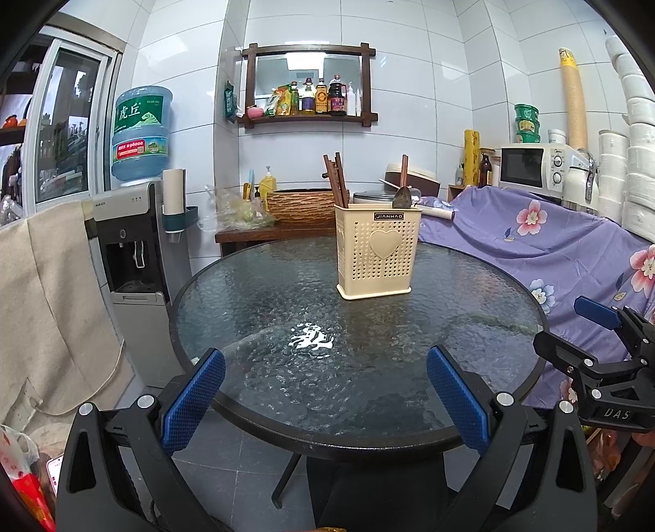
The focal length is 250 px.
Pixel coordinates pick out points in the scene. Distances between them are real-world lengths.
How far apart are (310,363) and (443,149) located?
1573 mm

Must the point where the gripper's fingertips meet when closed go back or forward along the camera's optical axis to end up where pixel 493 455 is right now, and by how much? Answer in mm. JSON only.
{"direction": "back", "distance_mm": 88}

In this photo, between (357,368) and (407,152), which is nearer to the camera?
(357,368)

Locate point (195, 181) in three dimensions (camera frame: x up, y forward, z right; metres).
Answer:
(0.403, 0.926, -0.570)

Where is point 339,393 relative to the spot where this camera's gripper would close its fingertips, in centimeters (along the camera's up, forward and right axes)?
(-8.9, 11.3, 1.4)

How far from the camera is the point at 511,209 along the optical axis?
2.881 ft

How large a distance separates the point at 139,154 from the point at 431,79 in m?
1.655

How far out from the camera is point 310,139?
1.271 metres

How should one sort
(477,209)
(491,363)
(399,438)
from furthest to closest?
(477,209), (491,363), (399,438)

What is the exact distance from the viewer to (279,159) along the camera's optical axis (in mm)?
1298

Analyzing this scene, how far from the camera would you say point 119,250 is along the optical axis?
0.751 meters

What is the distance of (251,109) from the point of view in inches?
42.96

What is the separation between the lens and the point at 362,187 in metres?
1.397

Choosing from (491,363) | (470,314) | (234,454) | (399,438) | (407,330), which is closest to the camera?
(399,438)

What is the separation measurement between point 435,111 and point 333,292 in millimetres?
1471

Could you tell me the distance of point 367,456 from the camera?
172 mm

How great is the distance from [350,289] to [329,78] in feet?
4.485

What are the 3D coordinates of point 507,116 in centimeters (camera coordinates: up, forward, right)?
(89.4, 91.9, 101.4)

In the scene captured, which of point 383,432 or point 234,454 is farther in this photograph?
point 234,454

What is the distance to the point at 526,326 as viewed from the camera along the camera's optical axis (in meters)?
0.326

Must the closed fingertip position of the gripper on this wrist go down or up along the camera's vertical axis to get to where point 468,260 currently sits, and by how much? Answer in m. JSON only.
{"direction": "up", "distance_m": 0.076}

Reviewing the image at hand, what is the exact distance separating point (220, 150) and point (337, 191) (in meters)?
0.863

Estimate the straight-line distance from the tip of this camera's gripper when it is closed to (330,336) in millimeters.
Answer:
218

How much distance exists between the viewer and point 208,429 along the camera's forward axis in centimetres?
85.2

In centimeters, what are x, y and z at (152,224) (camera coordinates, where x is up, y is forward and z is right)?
(17.8, 72.0, -61.5)

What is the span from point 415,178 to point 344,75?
0.766m

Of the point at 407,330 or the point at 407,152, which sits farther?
the point at 407,152
